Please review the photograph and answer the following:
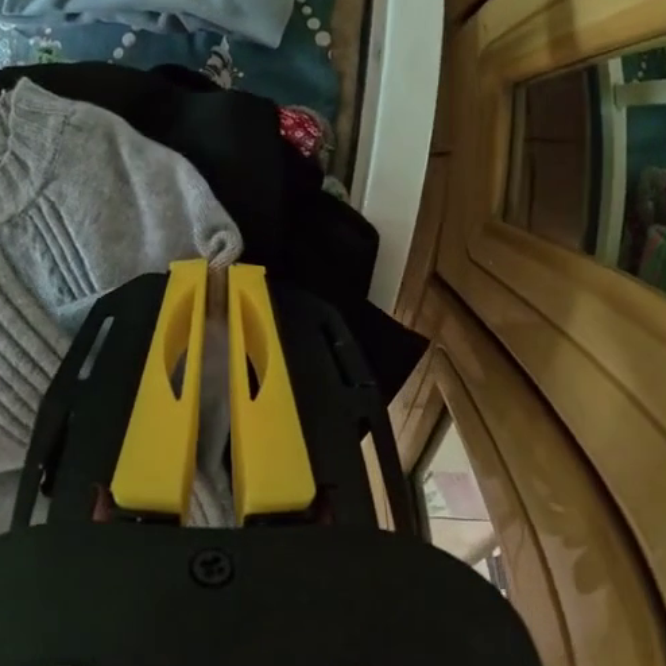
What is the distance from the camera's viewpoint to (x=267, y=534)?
0.054m

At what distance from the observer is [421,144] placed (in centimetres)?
21.9

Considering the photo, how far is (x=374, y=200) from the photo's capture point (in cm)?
23.0

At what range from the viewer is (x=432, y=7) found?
7.21 inches

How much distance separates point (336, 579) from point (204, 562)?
0.063 ft

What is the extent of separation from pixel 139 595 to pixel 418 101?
0.833ft

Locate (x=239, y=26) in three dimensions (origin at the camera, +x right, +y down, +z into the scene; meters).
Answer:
(-0.076, -0.312, 0.304)

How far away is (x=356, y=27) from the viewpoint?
0.406 m

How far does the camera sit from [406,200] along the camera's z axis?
0.232 m

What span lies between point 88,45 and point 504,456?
740 mm

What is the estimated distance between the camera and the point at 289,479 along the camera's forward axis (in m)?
0.068

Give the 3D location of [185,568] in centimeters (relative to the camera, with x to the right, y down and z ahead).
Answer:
(-1.8, 3.4, 4.7)

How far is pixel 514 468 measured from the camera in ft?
1.122

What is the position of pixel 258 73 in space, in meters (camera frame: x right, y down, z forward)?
(-0.076, -0.320, 0.401)

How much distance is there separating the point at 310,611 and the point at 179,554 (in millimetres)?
20

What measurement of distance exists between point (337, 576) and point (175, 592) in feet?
0.075

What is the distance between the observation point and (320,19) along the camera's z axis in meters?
0.387
